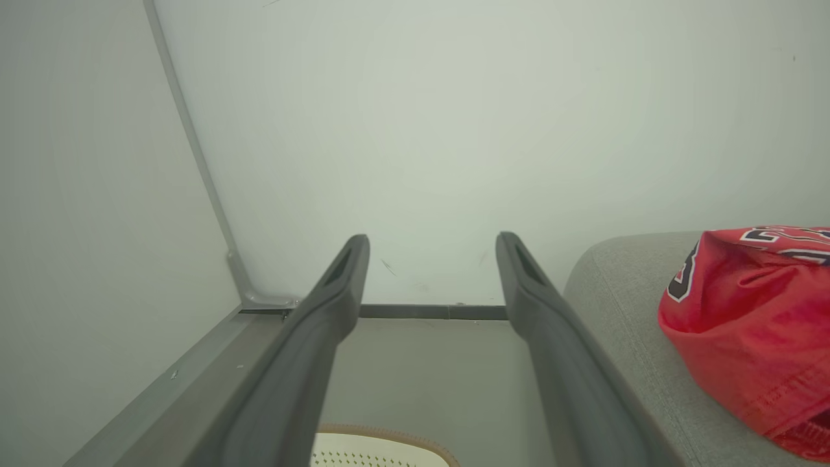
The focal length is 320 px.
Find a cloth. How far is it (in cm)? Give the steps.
Pixel: (744, 302)
Edge pixels: (744, 228), (744, 421)
Apparent span = 421 − 228 = 193 px
Physical span ≈ 15.3 cm
Depth = focal length × physical span ÷ apparent span = 320 × 15.3 ÷ 193 = 25.4 cm
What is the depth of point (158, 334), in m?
0.786
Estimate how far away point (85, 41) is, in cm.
64.5
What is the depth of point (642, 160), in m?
0.674
